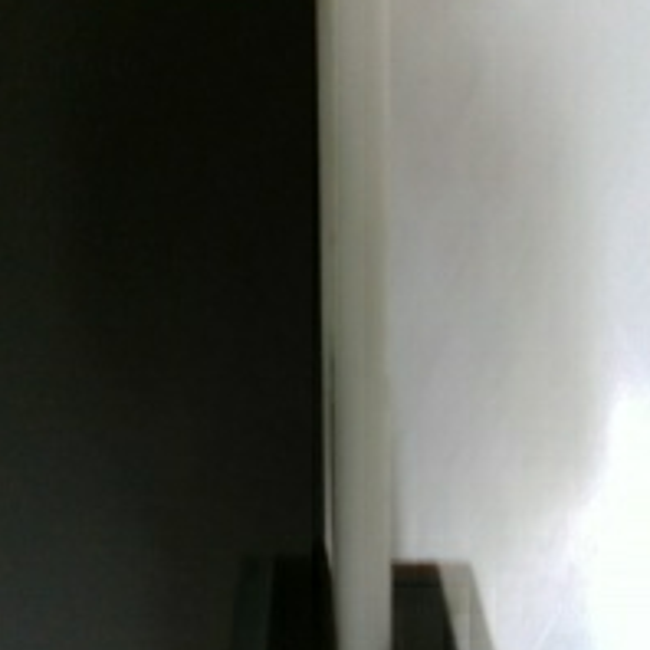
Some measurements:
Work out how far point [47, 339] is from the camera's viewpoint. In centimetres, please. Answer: 11.3
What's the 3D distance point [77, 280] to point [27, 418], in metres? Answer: 0.021
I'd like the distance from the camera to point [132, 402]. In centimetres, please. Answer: 11.6
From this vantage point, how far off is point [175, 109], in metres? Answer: 0.111
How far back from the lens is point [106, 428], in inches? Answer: 4.6
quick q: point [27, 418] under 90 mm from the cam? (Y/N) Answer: N
